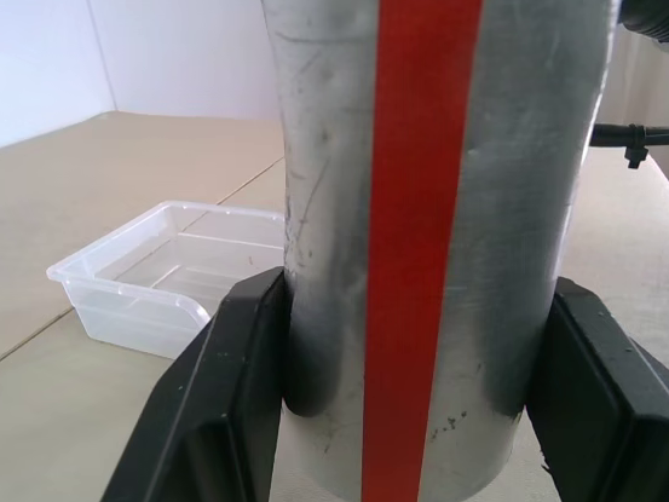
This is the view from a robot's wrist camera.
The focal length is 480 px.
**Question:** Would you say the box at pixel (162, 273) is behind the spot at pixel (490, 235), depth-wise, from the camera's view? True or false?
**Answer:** true

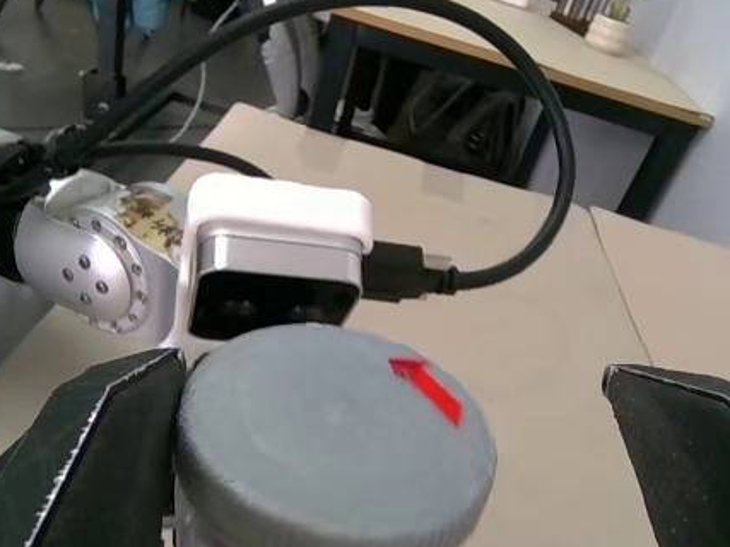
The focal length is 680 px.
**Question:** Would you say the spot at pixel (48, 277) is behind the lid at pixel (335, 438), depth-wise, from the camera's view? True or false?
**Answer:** true

